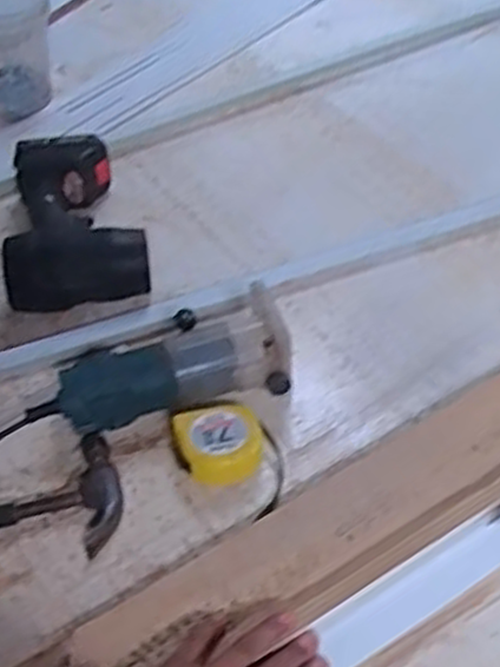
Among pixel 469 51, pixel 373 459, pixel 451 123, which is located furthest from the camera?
pixel 469 51

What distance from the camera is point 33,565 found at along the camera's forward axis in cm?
71.8

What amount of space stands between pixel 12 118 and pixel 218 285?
0.498 metres

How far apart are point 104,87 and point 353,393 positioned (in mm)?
748

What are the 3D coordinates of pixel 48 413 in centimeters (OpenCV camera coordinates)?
(-19.2, 7.6, 79.0)

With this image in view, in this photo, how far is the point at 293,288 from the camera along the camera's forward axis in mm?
958

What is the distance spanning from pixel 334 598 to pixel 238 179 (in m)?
0.626

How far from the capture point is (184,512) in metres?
0.759

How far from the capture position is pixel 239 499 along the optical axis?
0.766 meters

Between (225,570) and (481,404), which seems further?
(481,404)

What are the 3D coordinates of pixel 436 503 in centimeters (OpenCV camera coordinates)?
(15.5, 14.4, 71.8)

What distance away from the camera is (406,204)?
1.048 meters

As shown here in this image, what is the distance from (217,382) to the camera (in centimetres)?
81.3

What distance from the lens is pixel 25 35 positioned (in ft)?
4.267

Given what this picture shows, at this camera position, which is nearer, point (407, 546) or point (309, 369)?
point (407, 546)

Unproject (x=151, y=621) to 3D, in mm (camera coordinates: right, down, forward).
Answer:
(-78, 228, 655)

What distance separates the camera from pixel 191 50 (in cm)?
141.9

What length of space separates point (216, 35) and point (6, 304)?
2.321 feet

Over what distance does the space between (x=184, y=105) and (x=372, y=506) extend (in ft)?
2.533

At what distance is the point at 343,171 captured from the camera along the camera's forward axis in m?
1.115

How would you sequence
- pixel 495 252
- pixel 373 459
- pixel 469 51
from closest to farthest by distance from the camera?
1. pixel 373 459
2. pixel 495 252
3. pixel 469 51

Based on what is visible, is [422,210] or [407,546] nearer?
[407,546]

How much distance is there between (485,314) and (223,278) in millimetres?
283
